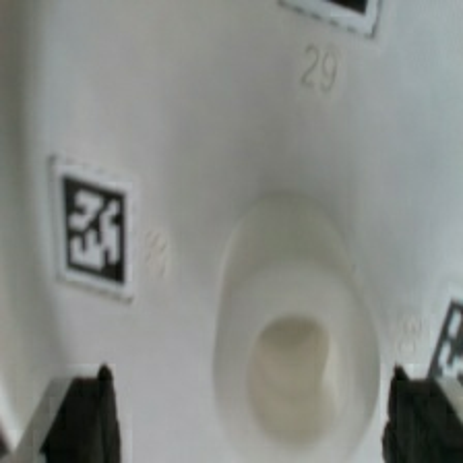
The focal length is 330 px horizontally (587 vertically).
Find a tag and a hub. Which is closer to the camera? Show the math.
Tag: at (96, 228), depth ≈ 10.8 cm
Hub: at (290, 311), depth ≈ 8.1 cm
Depths: 8.1 < 10.8
Answer: hub
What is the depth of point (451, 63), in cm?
8.7
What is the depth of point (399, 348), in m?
0.112
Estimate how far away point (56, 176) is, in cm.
10.4
